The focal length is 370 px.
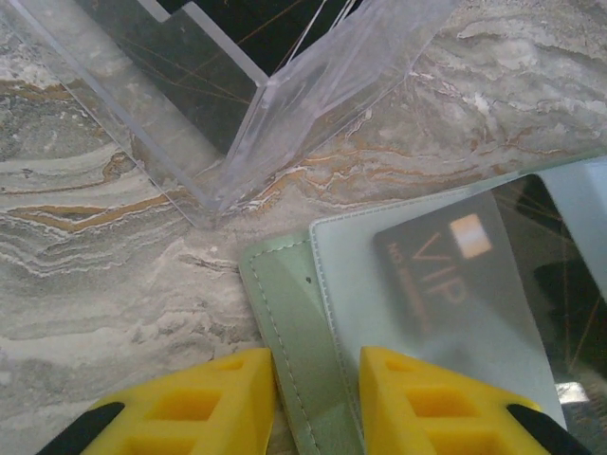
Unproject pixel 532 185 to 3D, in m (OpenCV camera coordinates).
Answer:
(0.066, -0.013, 0.108)

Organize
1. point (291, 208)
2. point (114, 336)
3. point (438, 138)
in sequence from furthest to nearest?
point (438, 138)
point (291, 208)
point (114, 336)

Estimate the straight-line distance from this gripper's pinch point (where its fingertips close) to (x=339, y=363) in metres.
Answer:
0.007

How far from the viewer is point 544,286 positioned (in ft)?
0.34

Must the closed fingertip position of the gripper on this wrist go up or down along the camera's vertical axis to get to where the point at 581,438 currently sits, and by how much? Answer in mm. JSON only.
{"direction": "down", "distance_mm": 22}

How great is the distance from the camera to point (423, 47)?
13.6 centimetres

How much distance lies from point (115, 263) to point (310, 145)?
0.06 meters

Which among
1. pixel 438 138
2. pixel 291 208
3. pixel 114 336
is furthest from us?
pixel 438 138

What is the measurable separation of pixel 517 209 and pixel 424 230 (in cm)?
2.8

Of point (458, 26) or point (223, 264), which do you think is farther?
point (458, 26)

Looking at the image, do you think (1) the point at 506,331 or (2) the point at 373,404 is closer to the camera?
(2) the point at 373,404

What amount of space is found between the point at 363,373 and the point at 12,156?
10.5cm

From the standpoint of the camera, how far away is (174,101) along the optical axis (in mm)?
105

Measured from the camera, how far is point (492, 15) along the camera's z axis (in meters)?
0.16

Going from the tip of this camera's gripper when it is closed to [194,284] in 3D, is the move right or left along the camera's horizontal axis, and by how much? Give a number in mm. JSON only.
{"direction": "left", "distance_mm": 31}

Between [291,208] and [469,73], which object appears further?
[469,73]

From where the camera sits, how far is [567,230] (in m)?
0.11

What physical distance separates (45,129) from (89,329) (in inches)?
2.22

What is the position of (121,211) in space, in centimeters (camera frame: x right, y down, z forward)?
(-5.0, -0.4, 9.9)

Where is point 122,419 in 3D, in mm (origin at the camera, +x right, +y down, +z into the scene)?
(-29, 30, 59)

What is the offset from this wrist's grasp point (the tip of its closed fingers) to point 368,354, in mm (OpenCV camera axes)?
(12, -7, -10)

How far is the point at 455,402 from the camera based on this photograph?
0.224 ft

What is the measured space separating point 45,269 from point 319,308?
0.07m

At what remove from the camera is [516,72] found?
15.4 cm

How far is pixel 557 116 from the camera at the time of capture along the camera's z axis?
0.495 ft

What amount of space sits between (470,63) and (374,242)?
96 mm

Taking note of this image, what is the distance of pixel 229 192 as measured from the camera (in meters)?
0.10
